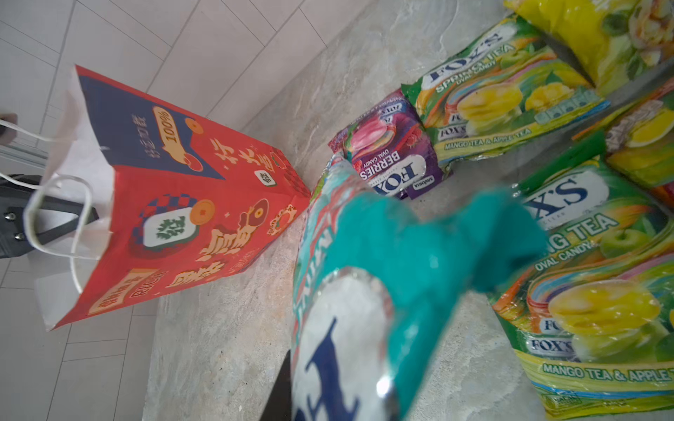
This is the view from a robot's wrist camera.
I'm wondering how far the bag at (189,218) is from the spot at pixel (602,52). Measured in 3D, the distance from the spot at pixel (602,52) to the bag at (189,218) is 14.9 inches.
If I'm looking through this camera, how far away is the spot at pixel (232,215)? Relative to the camera, the spot at pixel (232,215) sits at a depth of 11.4 inches.
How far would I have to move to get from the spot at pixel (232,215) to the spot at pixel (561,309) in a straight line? Going straight from the spot at pixel (232,215) to the spot at pixel (561,309) covers 12.7 inches.
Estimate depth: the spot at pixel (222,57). The spot at pixel (222,57) has a depth from the camera of 19.8 inches.
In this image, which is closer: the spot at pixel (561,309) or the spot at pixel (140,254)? Between the spot at pixel (561,309) and the spot at pixel (140,254), the one that comes first in depth is the spot at pixel (561,309).
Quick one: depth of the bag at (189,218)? Looking through the camera, the bag at (189,218) is about 9.6 inches away.
